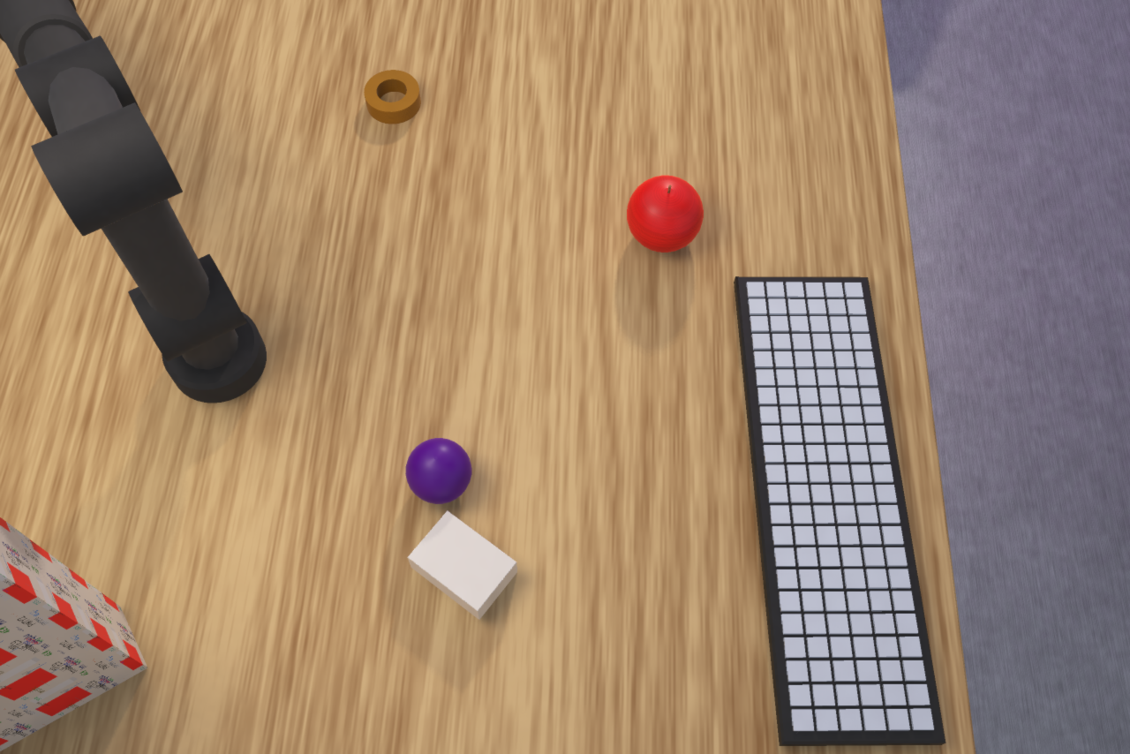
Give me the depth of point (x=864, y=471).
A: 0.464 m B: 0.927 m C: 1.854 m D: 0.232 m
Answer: B
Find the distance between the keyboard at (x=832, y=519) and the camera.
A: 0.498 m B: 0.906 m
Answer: B
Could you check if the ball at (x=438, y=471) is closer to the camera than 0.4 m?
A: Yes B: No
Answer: B
